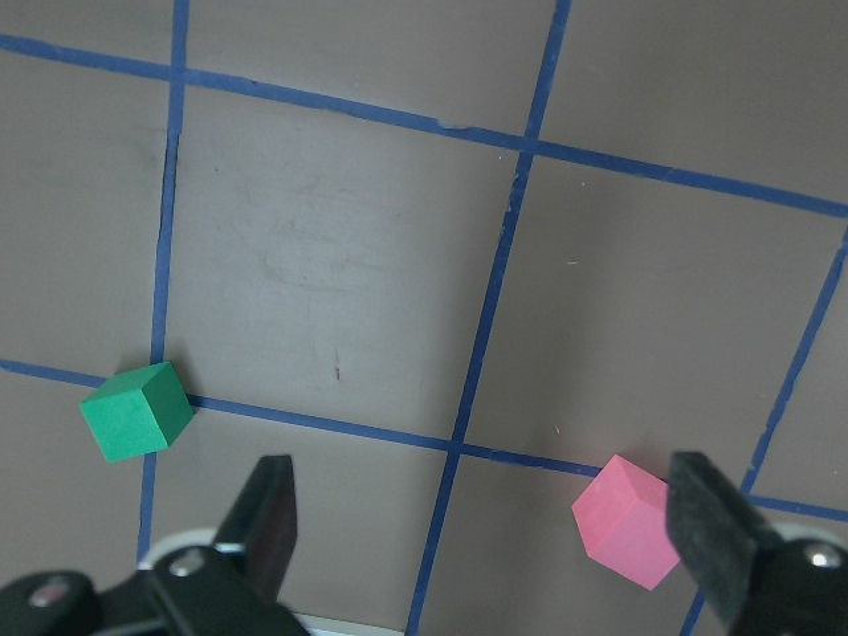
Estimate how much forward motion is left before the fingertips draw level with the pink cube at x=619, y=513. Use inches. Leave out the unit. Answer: 10.5
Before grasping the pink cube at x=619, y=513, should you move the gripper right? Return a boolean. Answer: True
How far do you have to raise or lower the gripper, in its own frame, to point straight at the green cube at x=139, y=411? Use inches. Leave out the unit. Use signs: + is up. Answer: -3.3
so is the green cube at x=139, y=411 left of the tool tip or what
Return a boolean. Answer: True
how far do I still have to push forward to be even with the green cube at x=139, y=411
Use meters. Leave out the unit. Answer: 0.257
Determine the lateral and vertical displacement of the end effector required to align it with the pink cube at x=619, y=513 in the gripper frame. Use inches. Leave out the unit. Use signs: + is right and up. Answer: (4.6, -6.4)
